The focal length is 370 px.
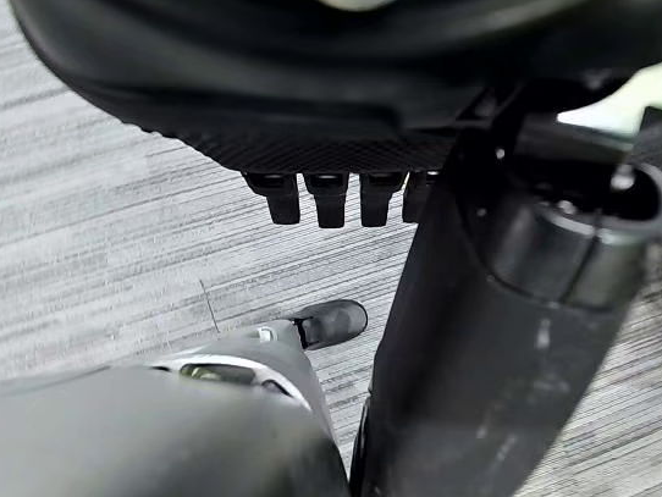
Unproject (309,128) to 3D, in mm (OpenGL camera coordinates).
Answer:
(-4, 20, -65)

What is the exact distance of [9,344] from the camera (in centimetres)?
58.3

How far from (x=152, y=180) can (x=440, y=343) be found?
0.627 meters

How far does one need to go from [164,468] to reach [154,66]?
0.083 metres

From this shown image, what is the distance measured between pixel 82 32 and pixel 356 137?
4.1 cm

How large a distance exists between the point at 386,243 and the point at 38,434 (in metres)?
0.530

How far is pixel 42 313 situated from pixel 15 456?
2.054 feet

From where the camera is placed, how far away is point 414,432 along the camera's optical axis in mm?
66

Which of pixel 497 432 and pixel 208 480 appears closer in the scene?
pixel 497 432

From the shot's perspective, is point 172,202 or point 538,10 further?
point 172,202

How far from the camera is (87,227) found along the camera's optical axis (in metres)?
0.599

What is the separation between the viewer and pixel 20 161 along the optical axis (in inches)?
23.90

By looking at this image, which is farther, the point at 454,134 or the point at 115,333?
the point at 115,333

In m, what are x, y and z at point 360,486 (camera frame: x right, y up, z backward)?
(0.008, -0.062, -0.091)

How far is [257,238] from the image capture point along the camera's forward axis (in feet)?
1.944

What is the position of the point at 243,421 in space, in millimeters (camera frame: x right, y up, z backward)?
(-26, -51, -107)

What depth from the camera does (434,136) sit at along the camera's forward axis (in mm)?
64

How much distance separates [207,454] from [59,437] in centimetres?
3.5

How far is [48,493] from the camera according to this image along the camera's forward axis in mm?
74

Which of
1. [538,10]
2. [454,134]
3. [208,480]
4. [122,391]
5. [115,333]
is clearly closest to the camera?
[538,10]

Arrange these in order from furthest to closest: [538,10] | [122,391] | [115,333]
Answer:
[115,333]
[122,391]
[538,10]

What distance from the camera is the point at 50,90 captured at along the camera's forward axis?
61.2 centimetres

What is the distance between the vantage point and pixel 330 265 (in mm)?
589
